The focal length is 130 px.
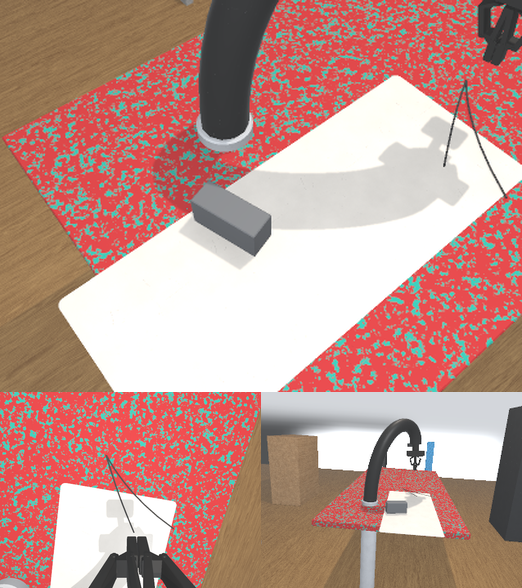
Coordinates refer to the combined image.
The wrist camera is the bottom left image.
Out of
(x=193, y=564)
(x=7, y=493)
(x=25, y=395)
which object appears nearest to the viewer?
(x=25, y=395)

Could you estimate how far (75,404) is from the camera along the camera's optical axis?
271 mm

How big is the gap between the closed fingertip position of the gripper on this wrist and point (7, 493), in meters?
0.315

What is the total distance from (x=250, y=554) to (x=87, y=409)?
165.0cm

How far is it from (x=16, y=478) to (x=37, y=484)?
0.140 feet

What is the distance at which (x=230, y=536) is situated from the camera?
3.718ft

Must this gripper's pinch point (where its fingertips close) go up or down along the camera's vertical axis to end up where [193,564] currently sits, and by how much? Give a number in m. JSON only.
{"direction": "down", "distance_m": 0.136}

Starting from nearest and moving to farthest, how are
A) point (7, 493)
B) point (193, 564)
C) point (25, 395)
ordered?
1. point (25, 395)
2. point (7, 493)
3. point (193, 564)

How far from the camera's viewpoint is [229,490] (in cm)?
32.5

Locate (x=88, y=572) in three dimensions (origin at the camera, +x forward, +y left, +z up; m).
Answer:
(0.336, 0.106, -0.208)

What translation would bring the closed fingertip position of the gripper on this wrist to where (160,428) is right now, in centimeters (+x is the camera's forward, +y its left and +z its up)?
(13.5, -6.0, 19.9)

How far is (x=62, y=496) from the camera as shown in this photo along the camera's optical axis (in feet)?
0.983

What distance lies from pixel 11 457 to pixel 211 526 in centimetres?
49.4

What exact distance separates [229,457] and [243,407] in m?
0.111

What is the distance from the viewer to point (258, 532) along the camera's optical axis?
1145 millimetres

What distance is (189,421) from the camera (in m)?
0.291

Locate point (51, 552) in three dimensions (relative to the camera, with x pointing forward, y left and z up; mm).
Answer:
(322, 192, -153)

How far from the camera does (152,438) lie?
0.292 meters

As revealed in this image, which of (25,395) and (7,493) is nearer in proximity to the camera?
(25,395)

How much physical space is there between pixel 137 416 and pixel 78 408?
0.405 feet

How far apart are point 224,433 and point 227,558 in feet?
4.300

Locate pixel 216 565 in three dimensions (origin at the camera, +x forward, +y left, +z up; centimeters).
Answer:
(117.4, -76.4, -67.3)

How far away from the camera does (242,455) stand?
313 millimetres

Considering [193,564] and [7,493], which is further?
[193,564]

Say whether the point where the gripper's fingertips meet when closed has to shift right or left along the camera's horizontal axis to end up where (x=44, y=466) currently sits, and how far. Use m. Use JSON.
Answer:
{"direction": "left", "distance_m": 0.195}

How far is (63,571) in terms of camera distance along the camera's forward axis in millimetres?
331
